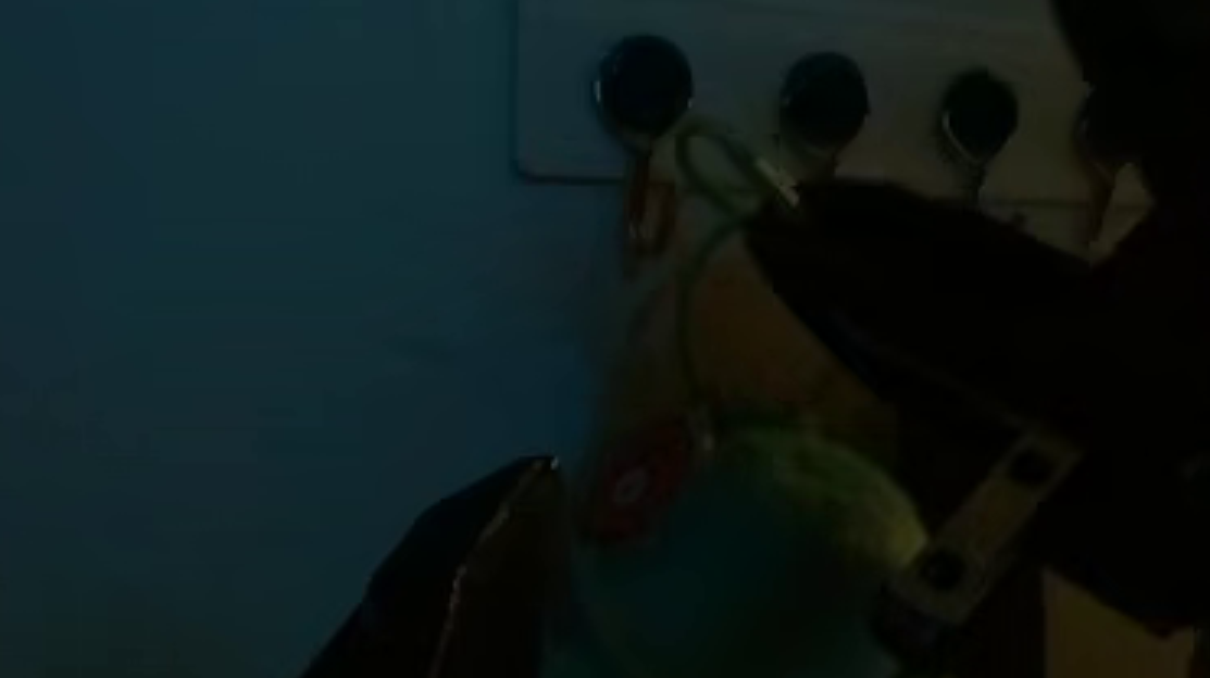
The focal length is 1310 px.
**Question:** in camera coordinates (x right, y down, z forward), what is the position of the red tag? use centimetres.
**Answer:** [-2.5, 2.3, 23.8]

